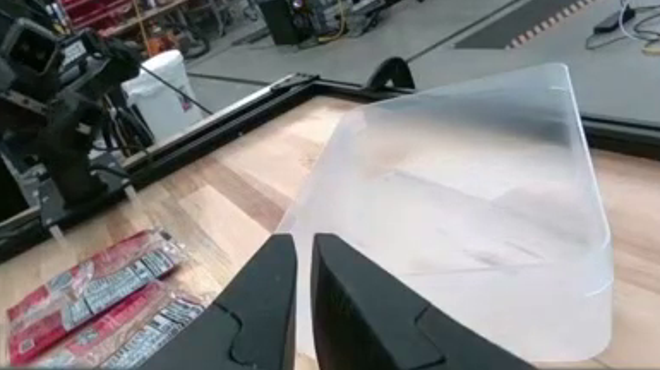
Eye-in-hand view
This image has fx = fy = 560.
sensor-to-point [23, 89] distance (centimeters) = 56.3
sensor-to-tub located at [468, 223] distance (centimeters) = 41.5
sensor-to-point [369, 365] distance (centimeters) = 7.2
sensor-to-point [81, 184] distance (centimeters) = 69.2
